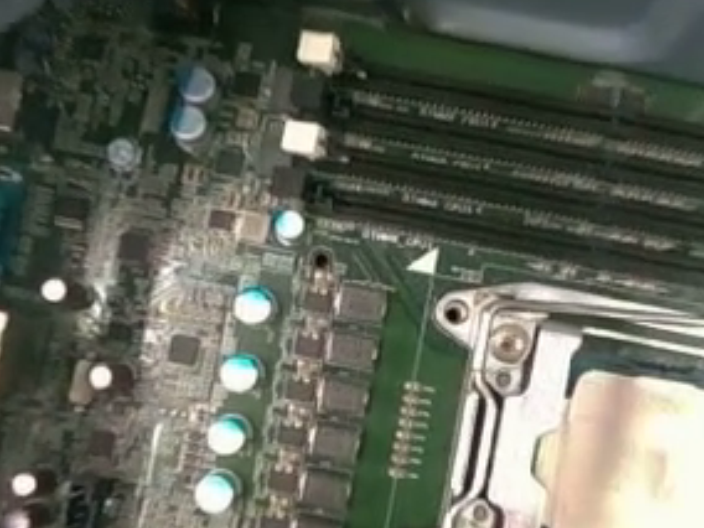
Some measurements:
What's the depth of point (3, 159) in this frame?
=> 226 millimetres.
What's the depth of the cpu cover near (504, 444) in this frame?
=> 216 millimetres.
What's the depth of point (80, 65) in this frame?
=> 230 millimetres.
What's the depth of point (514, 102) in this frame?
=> 225 millimetres.
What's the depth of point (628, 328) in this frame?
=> 221 millimetres.
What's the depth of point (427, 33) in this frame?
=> 230 millimetres.
